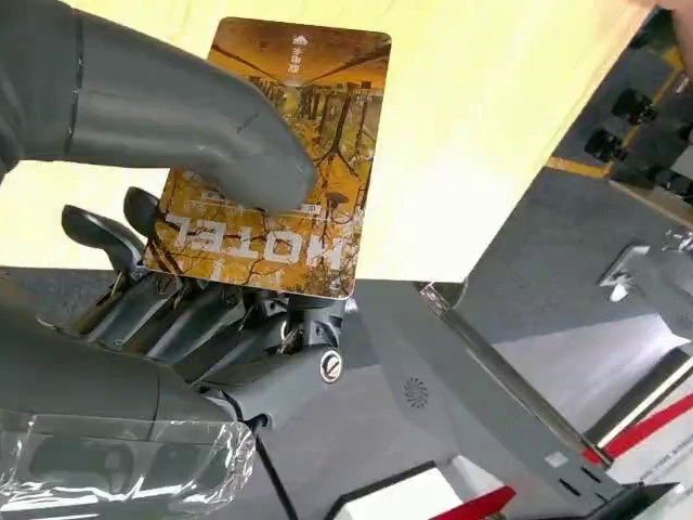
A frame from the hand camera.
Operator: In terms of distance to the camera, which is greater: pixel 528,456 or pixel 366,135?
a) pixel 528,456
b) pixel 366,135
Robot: a) pixel 528,456
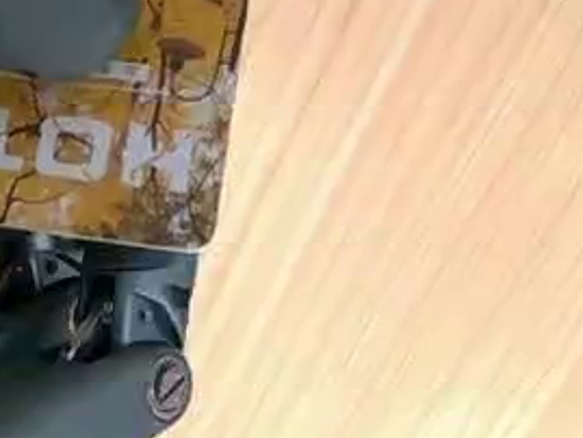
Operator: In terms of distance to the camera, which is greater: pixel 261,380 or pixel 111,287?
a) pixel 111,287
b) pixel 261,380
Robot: b) pixel 261,380
